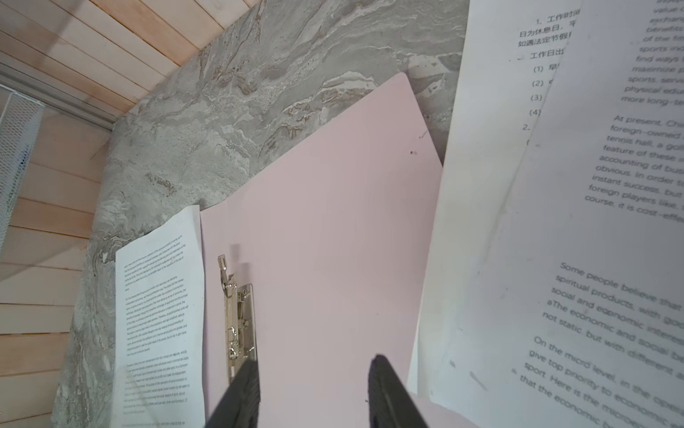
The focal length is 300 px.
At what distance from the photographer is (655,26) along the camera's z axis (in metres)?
0.182

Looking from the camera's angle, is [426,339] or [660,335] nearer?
[660,335]

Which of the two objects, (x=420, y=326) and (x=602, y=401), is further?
(x=420, y=326)

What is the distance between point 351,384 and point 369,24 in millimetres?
295

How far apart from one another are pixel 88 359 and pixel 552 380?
1.979 ft

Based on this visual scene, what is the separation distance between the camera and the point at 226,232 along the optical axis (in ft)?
1.077

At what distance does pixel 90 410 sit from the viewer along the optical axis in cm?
40.7

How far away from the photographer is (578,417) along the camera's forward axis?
163 millimetres

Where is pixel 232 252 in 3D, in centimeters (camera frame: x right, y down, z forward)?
(-12.2, 4.0, 31.6)

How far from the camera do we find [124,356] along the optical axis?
387 millimetres

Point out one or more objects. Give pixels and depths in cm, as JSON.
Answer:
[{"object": "loose white printed sheets", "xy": [593, 266], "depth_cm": 17.3}]

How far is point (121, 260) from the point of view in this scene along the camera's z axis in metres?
0.453

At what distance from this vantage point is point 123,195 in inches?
20.19

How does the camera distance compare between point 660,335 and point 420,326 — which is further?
point 420,326

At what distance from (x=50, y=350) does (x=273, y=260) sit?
24.38 inches

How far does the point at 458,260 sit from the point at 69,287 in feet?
2.523

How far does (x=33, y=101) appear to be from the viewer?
0.465 m

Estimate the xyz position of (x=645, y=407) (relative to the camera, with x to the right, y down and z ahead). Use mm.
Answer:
(134, 80, 154)
